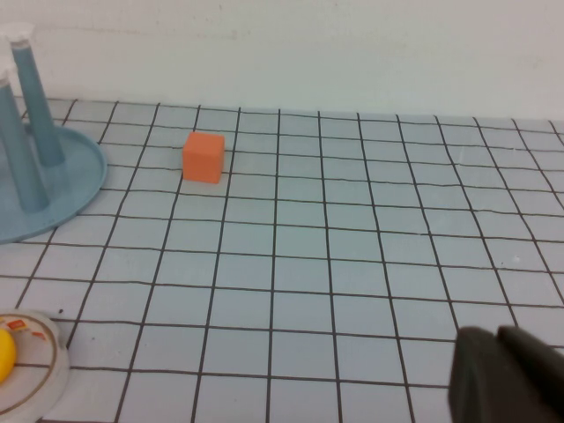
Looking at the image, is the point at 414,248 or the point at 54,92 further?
the point at 54,92

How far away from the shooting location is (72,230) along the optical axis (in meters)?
0.478

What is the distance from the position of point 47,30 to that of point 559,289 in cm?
58.9

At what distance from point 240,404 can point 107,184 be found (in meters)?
0.272

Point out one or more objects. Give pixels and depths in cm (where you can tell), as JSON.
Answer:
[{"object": "yellow duck", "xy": [5, 355]}, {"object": "orange cube", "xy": [204, 158], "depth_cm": 53.3}]

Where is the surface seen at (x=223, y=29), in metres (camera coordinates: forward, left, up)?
(0.608, 0.058, 0.214)

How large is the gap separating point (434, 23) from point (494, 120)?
0.159 m

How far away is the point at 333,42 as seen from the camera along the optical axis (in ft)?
2.034

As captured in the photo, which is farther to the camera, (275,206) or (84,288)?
(275,206)

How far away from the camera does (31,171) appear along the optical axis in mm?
464

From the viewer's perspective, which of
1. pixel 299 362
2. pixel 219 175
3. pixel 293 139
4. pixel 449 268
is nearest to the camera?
pixel 299 362

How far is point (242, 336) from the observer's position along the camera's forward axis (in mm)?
408

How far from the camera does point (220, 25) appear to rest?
60.5 cm

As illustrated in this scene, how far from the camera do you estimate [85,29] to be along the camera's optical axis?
603 millimetres

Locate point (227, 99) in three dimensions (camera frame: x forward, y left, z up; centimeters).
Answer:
(66.3, 5.8, 14.8)

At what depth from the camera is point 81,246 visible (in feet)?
1.524

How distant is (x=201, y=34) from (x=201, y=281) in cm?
31.2

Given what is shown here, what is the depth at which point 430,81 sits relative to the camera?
65.5 cm
